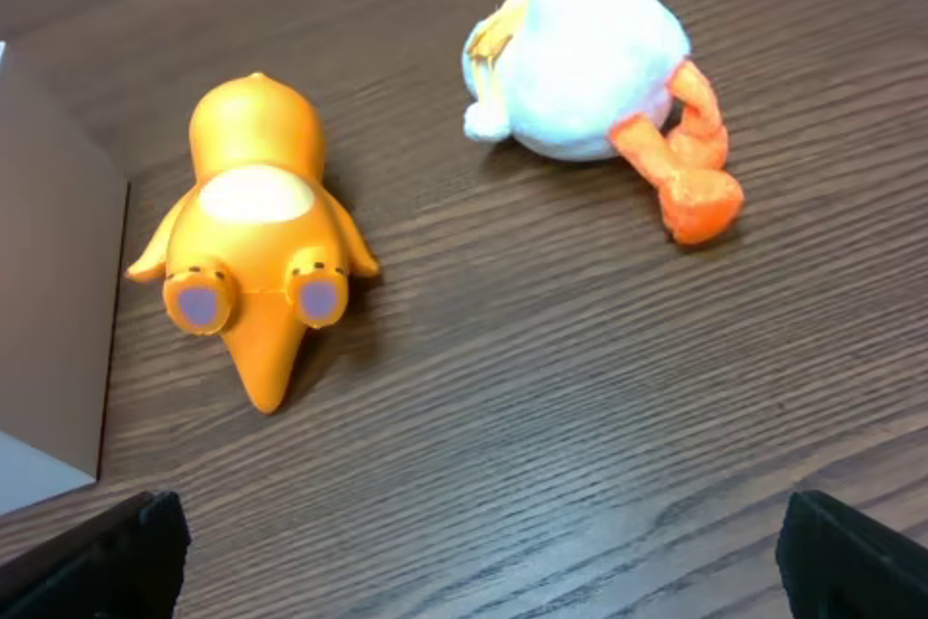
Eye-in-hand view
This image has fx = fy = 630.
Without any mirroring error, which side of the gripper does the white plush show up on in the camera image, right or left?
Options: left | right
right
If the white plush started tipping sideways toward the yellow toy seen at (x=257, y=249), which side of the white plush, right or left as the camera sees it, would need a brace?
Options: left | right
left
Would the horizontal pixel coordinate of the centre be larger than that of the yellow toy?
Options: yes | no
yes
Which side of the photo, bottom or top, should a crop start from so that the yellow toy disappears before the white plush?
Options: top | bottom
bottom
